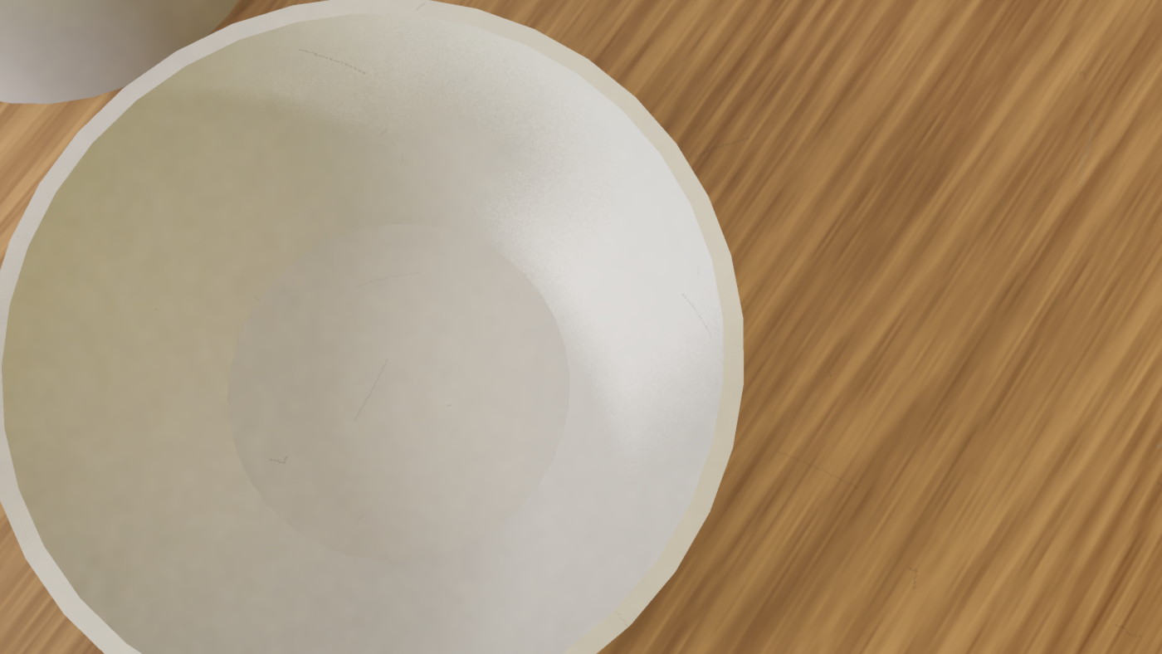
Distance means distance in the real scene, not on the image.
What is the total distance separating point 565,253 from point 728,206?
0.03m

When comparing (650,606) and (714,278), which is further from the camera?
(650,606)

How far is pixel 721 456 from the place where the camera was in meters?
0.18

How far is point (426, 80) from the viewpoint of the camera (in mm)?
207

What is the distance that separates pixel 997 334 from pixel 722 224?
54 mm

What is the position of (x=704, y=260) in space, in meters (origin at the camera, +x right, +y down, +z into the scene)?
(0.019, -0.010, 0.188)

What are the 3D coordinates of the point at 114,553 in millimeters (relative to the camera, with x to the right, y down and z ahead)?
(-72, 35, 188)

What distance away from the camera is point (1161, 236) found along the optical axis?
0.23m

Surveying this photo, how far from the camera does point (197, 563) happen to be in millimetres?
198

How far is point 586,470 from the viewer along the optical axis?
20.8 cm

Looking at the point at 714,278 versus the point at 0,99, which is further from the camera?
the point at 0,99

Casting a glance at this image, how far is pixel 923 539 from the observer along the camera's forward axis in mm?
214

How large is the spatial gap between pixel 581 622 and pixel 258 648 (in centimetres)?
5.1

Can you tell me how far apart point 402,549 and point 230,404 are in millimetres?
40

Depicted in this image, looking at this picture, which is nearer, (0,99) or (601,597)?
(601,597)

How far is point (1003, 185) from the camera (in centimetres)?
23.0

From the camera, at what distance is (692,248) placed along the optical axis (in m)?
0.19
